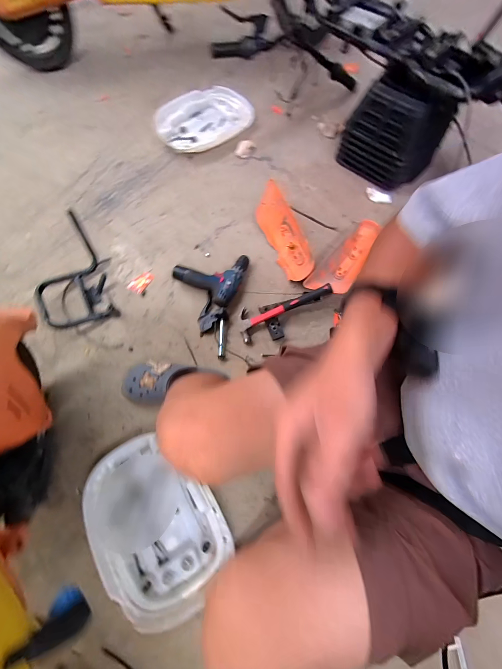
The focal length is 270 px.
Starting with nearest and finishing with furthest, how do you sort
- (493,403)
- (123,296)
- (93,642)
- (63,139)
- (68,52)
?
1. (493,403)
2. (93,642)
3. (123,296)
4. (63,139)
5. (68,52)

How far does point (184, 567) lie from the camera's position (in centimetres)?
56.2

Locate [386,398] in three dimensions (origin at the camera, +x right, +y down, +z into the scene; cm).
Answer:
(15.5, 7.4, 30.9)

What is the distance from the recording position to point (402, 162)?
0.806 m

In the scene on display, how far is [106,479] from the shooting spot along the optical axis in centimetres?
61.3

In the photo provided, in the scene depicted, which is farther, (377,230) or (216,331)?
(377,230)

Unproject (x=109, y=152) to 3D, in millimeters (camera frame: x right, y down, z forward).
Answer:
(-504, -650, 958)

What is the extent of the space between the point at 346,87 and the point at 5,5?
48.68 inches

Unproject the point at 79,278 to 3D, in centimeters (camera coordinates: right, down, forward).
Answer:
(-50.6, -16.7, 79.5)

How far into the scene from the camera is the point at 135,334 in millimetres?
763

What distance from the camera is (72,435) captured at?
26.83 inches

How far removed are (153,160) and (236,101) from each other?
1.311 ft

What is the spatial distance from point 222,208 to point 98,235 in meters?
0.409

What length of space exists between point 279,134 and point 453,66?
1.689ft

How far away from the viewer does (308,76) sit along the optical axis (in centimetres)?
101.0

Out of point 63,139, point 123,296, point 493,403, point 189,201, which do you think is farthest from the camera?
point 63,139

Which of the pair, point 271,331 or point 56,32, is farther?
point 56,32

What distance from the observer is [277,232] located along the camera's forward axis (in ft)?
2.796

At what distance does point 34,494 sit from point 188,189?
0.912 m

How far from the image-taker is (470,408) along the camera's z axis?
0.241m

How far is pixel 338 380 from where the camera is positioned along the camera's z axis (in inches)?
7.97

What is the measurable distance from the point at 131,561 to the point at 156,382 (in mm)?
386

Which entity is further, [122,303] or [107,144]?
[107,144]
